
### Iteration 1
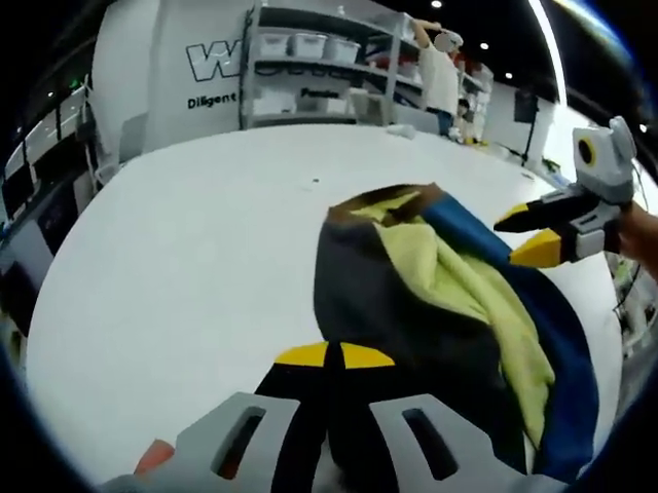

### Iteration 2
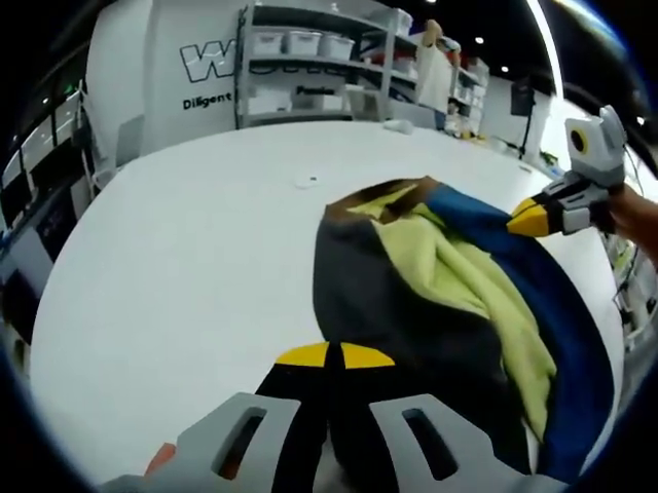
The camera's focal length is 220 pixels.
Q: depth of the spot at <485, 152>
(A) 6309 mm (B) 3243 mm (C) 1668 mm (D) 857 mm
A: D
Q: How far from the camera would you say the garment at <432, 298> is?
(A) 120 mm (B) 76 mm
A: A
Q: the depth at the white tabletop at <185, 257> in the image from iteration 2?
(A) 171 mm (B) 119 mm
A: A
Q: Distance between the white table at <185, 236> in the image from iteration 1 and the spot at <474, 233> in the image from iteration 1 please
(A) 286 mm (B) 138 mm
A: A
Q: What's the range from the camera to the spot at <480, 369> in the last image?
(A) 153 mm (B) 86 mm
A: B
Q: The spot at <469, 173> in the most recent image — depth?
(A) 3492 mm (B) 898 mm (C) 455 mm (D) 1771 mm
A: C
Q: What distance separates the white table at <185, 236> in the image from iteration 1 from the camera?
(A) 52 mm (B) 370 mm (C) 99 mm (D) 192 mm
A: D
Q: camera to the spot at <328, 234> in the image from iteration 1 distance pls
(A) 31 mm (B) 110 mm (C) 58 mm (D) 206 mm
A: D
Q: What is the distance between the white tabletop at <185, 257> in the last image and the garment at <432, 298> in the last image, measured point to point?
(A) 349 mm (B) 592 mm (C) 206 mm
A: C
